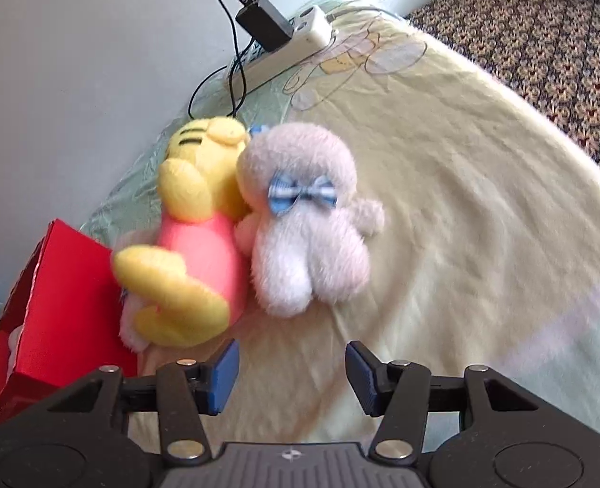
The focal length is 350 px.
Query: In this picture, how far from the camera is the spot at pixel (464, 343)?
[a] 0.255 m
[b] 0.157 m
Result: b
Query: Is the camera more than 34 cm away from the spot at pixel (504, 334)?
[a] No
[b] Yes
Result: a
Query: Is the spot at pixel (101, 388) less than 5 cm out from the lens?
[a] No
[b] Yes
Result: a
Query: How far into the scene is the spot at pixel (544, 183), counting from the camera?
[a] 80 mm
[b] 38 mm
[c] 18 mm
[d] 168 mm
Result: d
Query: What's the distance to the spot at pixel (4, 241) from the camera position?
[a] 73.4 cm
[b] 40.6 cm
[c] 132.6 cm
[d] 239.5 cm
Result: a
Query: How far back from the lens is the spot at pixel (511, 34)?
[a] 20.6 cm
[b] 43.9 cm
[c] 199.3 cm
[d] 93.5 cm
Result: b
